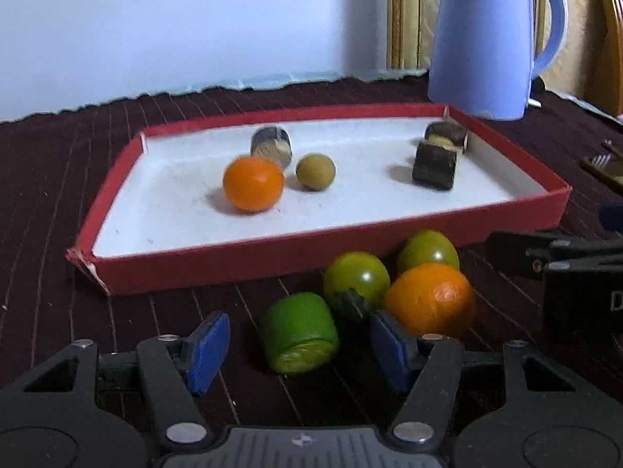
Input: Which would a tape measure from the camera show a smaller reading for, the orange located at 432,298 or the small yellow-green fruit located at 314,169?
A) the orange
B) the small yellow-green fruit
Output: A
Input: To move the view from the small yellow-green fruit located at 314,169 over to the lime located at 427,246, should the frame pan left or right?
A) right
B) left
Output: A
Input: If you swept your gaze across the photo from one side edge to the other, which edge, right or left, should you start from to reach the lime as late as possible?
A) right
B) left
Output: B
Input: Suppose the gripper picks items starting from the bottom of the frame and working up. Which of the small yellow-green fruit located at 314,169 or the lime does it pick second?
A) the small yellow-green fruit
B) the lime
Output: A
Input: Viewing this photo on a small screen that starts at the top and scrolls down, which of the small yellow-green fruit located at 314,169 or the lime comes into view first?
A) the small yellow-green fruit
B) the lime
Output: A
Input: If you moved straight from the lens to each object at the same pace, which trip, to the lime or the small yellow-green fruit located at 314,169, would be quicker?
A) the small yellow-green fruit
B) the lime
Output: B
